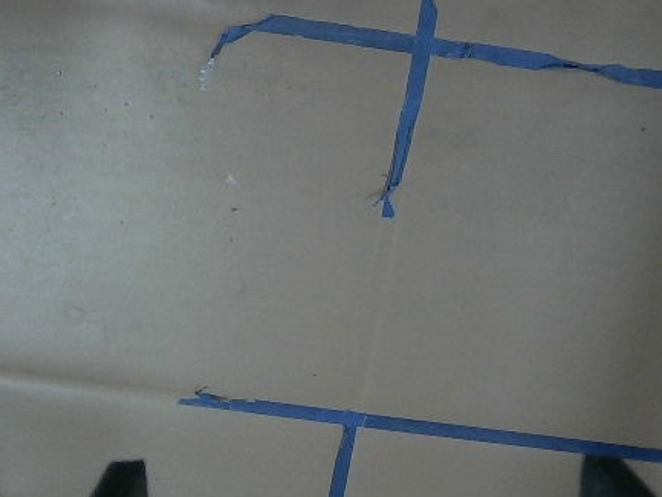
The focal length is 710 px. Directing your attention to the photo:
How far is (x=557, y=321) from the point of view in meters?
0.455

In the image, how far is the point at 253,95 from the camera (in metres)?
0.402

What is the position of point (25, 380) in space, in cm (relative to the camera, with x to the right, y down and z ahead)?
(-19.6, 8.4, 45.4)

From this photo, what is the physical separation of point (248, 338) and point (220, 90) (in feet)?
0.510

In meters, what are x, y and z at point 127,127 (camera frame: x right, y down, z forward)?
(-0.118, -0.070, 0.405)

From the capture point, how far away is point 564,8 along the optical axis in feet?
1.293

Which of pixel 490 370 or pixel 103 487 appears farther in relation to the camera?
pixel 490 370

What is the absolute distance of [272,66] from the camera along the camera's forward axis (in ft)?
1.304

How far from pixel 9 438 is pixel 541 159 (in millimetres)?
382

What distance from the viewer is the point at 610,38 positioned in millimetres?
400

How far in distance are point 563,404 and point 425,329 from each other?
0.351 feet

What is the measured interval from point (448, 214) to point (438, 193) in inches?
0.59

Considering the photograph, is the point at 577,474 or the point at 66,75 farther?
the point at 577,474

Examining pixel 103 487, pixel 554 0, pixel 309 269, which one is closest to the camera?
pixel 103 487

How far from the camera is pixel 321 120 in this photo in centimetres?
40.8

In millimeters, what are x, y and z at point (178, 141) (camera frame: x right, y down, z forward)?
(-89, -62, 409)

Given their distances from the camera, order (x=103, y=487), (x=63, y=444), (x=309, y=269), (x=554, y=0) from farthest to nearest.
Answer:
(x=63, y=444) → (x=309, y=269) → (x=554, y=0) → (x=103, y=487)

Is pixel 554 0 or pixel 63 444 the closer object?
pixel 554 0

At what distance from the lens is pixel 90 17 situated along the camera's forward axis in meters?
0.385

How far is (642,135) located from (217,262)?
0.861 ft

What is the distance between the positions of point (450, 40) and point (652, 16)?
113mm

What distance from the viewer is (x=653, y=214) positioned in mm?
435

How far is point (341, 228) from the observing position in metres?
0.430
